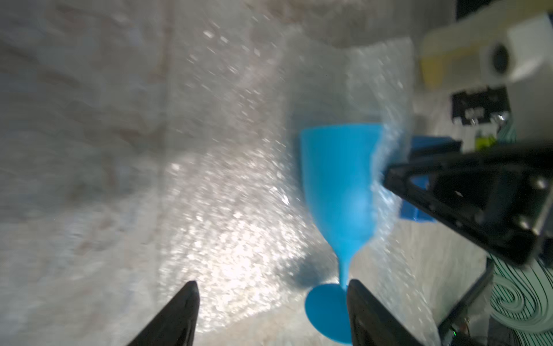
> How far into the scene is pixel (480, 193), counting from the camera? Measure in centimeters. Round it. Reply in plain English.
The camera is 12 cm from pixel (480, 193).
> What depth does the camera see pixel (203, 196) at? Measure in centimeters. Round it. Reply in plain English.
It's roughly 16 cm from the lens.
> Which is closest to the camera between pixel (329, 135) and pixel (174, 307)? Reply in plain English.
pixel (174, 307)
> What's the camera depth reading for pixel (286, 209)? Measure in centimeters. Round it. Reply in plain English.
20 cm or so.
